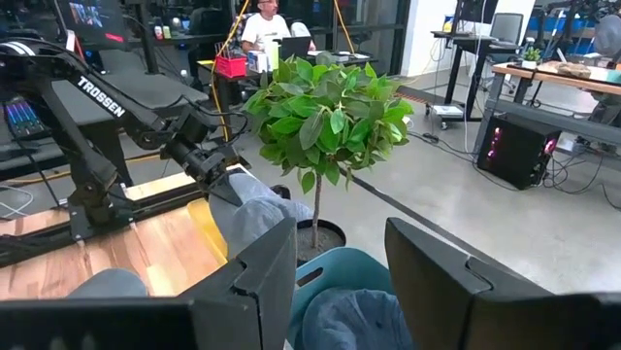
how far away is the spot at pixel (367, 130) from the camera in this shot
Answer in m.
I'd say 0.40m.
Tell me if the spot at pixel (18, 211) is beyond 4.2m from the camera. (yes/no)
No
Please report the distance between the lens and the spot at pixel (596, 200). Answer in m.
It's 2.42m away.
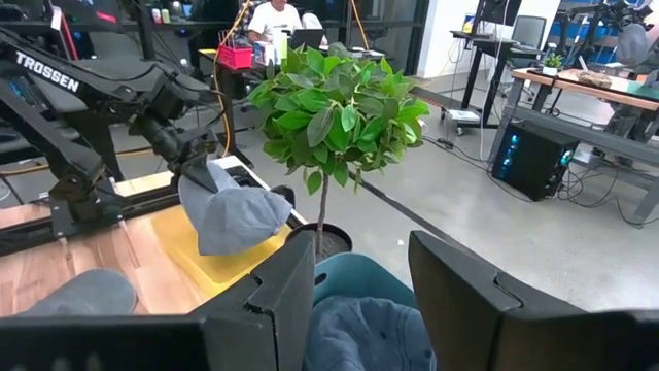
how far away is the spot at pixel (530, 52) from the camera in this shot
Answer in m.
I'd say 3.03m.
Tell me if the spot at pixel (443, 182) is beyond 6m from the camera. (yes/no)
No
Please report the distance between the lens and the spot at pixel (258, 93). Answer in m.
It's 0.43m away.
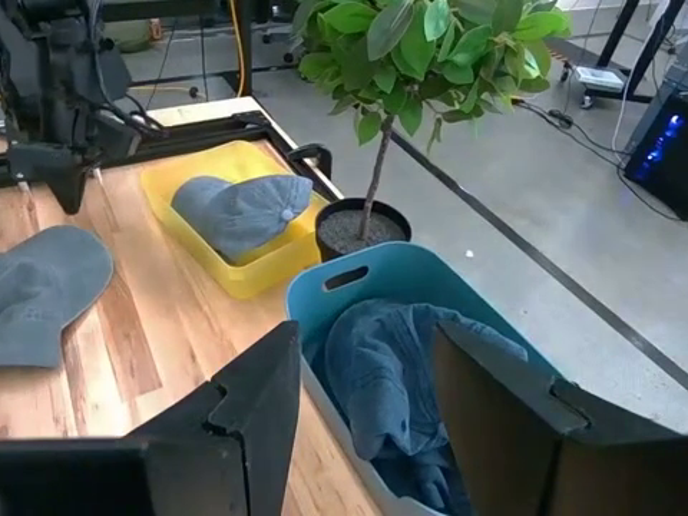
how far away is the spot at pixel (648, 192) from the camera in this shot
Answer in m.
I'd say 2.63m.
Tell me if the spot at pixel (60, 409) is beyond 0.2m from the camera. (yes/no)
Yes
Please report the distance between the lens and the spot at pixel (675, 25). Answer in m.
It's 3.09m away.
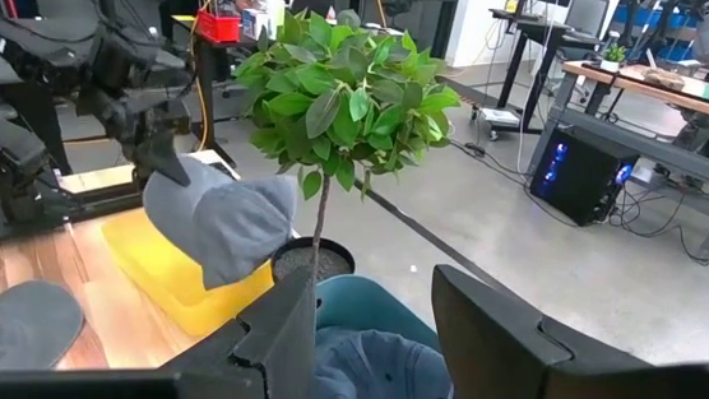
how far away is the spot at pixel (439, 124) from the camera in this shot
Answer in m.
I'd say 0.43m.
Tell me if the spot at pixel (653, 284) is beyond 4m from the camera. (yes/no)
No
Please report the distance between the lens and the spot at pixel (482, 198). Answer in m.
It's 2.85m away.
